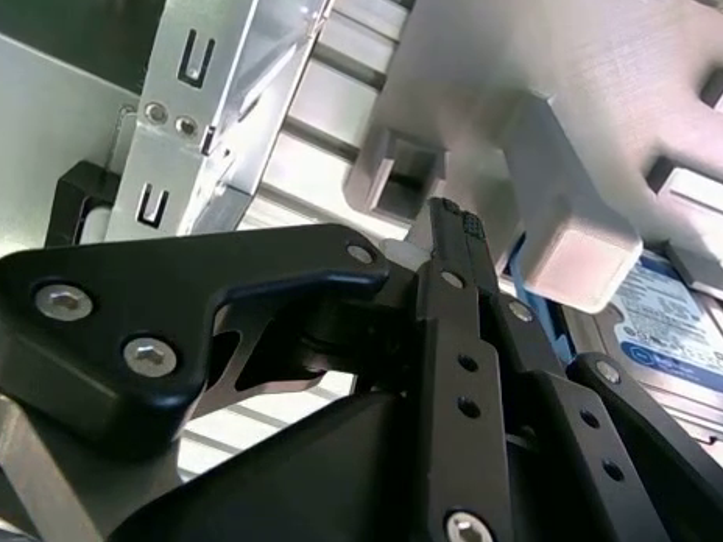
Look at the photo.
**What is the Euclidean distance between the point at (x=589, y=11) and the point at (x=507, y=63) (cm)? Round it. Leave out the unit.**
4

**So how far away from us is the point at (x=217, y=422) in this picture (cm)? Round it. Leave out the unit.**
43

**the point at (x=589, y=11) further than 40 cm from cam
(Y/N)**
N.

